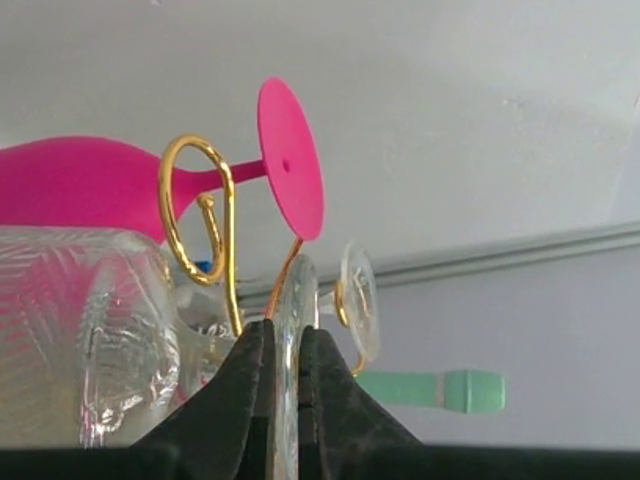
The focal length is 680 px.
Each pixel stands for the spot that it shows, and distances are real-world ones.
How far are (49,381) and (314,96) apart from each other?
0.48 m

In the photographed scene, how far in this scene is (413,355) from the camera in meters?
1.06

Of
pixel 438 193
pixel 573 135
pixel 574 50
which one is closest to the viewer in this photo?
pixel 574 50

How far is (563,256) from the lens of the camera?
1.03 m

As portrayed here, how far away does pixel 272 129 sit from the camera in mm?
294

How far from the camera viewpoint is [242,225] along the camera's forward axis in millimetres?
868

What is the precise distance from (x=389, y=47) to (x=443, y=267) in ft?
1.88

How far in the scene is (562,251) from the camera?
1.03m

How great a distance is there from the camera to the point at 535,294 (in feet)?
3.40

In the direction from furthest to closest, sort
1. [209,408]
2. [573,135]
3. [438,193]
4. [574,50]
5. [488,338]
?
[488,338], [438,193], [573,135], [574,50], [209,408]

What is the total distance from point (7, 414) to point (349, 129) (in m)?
0.55

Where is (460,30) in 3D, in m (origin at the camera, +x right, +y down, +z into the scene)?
(0.109, -0.163, 0.533)

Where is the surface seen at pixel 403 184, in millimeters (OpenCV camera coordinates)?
(97, -65, 798)

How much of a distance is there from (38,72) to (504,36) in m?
0.37

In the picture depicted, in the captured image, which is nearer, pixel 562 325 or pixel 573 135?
pixel 573 135

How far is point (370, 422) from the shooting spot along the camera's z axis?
0.09 m

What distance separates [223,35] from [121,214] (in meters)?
0.24

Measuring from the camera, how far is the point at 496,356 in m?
1.02

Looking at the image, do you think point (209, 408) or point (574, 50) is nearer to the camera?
point (209, 408)

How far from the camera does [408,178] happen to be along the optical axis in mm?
780

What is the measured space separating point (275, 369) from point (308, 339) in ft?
0.06

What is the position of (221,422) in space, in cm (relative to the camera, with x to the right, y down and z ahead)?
(-1.3, 2.3, 8.5)

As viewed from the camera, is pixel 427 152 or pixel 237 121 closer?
pixel 237 121
